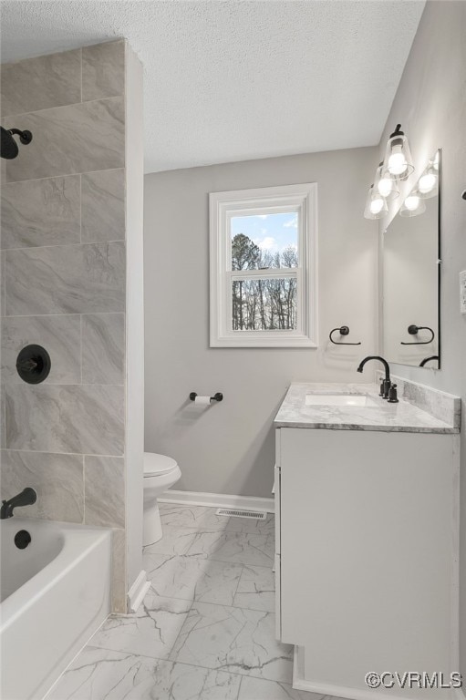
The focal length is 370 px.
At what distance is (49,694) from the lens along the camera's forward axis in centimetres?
120

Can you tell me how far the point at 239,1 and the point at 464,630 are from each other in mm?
2338

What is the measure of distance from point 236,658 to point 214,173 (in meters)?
2.76

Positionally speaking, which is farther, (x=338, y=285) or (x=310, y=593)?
(x=338, y=285)

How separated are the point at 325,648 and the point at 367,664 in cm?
14

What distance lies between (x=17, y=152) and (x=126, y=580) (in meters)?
1.93

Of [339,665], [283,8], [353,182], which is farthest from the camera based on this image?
[353,182]

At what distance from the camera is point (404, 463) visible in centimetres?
117

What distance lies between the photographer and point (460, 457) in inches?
45.1

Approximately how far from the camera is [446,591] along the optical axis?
1159mm

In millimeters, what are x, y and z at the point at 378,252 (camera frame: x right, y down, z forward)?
(955, -641, 2422)

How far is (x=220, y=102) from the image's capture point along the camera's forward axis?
79.9 inches

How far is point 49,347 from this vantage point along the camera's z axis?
1.68 metres

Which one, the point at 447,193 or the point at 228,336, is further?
the point at 228,336

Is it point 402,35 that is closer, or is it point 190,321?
point 402,35

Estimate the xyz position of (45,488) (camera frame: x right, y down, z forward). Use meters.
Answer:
(-0.85, 0.63, 1.68)

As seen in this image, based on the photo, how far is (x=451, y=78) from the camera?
122 centimetres

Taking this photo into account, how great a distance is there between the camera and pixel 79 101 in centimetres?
164

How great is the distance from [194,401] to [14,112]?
1.92 metres

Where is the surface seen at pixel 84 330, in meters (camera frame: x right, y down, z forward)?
(-0.66, -0.09, 1.65)

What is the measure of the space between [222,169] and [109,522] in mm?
2366

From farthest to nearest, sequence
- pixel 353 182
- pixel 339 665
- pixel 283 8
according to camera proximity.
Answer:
pixel 353 182 > pixel 283 8 > pixel 339 665

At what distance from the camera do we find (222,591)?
1.71 metres
